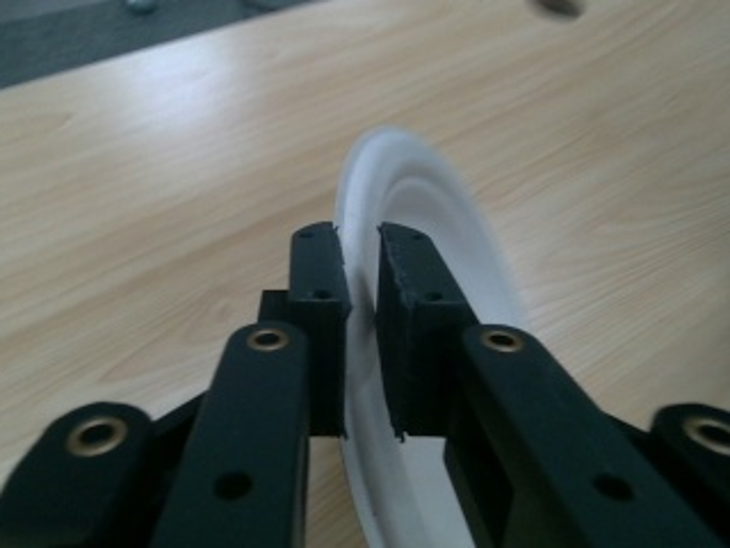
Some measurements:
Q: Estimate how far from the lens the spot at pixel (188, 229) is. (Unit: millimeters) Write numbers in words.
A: two hundred fifty-eight millimetres
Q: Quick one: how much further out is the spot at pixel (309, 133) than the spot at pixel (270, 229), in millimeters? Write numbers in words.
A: forty-three millimetres
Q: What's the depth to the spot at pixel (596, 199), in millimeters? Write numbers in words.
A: three hundred twenty millimetres
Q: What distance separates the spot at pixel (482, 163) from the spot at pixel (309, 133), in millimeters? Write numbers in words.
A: one hundred eleven millimetres
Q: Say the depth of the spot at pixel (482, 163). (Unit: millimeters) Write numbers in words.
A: three hundred twenty-one millimetres
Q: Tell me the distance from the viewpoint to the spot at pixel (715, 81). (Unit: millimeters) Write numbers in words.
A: four hundred eleven millimetres
